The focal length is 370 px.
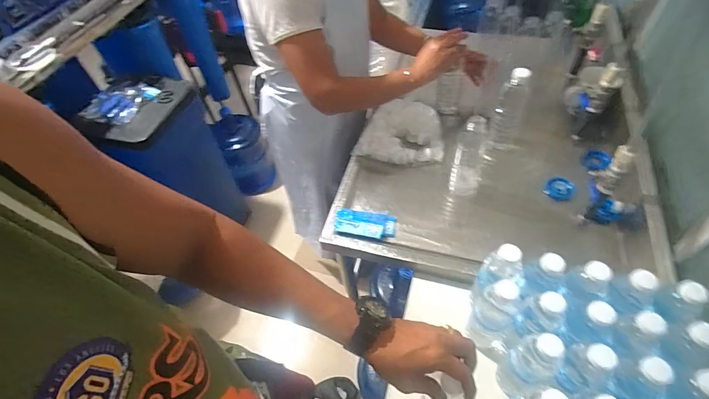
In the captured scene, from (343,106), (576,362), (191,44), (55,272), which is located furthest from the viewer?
(191,44)

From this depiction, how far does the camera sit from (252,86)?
1163 millimetres

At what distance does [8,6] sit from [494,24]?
1385mm

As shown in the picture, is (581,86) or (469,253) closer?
(469,253)

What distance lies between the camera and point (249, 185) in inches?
88.17

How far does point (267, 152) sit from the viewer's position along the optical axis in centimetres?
196.2

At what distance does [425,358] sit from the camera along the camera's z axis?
1.472 ft

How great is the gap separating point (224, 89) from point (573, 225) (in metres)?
1.700

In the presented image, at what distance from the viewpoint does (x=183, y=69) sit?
185.9cm

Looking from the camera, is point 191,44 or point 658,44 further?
point 191,44

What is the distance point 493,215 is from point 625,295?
0.325m

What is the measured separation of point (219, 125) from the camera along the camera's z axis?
1836mm

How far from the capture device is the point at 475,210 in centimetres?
84.8

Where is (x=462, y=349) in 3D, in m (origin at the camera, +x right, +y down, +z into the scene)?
(0.138, 0.192, 0.474)

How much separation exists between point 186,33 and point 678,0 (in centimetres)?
183.6

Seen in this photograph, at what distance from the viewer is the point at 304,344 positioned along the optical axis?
1586 mm

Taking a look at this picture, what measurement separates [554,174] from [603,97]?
19.2 centimetres

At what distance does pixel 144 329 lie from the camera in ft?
0.912

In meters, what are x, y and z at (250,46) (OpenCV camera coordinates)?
(-0.262, -0.387, 0.937)

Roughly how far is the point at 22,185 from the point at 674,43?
133.7 centimetres

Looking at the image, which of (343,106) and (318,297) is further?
(343,106)

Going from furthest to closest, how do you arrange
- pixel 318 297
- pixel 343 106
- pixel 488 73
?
pixel 488 73 > pixel 343 106 > pixel 318 297

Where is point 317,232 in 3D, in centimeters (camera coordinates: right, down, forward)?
(-15.2, 13.7, 152.7)
